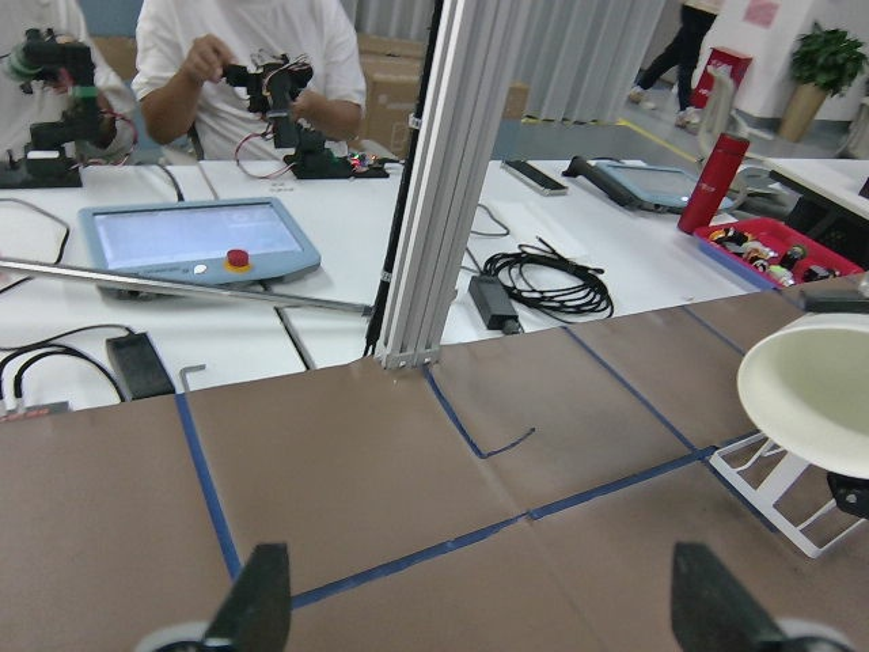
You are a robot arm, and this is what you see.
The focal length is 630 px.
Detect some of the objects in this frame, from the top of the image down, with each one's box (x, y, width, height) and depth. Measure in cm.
red bottle: [678, 133, 72, 101], 131.4 cm
black rectangular device: [501, 160, 67, 36], 144.2 cm
red plastic tray: [692, 217, 172, 72], 143.1 cm
coiled black cable: [482, 238, 132, 85], 105.9 cm
black power adapter: [468, 274, 53, 60], 95.4 cm
black power adapter: [106, 333, 69, 68], 66.6 cm

